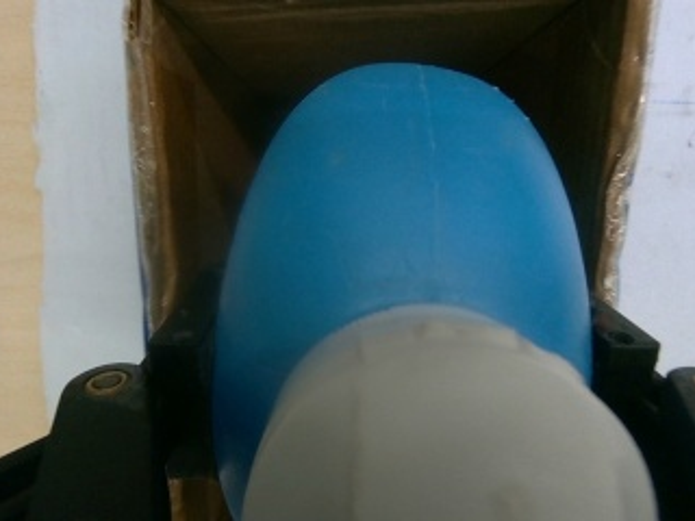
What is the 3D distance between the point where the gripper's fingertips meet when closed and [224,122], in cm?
7.2

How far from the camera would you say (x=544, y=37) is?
0.424 feet

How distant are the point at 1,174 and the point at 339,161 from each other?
0.282m

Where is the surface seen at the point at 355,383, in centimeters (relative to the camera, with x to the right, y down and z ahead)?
(0.1, 1.6, 6.2)

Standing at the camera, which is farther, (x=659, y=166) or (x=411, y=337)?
(x=659, y=166)

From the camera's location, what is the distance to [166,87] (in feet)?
0.331

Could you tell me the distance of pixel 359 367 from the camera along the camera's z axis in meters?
0.064

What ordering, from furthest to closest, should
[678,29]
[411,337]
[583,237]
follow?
[678,29] > [583,237] > [411,337]

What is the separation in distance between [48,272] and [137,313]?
0.058 m

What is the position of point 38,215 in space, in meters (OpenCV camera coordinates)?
(-0.187, -0.027, 0.276)

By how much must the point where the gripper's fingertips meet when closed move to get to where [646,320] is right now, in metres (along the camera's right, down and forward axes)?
(0.161, 0.026, 0.154)

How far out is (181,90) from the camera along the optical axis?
0.109 metres

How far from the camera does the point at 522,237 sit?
0.272 feet

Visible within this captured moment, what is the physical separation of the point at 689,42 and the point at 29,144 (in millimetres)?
368

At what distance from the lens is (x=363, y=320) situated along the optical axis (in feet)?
0.242

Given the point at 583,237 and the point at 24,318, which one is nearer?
the point at 583,237

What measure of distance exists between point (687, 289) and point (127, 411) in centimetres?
29.6

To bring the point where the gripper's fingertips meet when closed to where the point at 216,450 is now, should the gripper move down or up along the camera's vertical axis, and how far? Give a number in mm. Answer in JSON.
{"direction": "down", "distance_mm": 28}

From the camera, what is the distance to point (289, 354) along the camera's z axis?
0.077 metres

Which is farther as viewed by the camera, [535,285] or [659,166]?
[659,166]

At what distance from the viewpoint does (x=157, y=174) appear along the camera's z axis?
3.84 inches

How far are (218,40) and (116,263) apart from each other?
0.183 meters

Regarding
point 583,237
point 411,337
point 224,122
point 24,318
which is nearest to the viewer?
point 411,337

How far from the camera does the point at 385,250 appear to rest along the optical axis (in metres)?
0.078

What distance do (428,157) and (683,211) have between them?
0.243m

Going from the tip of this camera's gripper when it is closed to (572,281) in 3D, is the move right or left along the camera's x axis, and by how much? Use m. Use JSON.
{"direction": "right", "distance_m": 0.035}

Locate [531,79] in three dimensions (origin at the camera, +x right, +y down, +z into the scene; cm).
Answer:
(5.0, -4.9, 12.9)
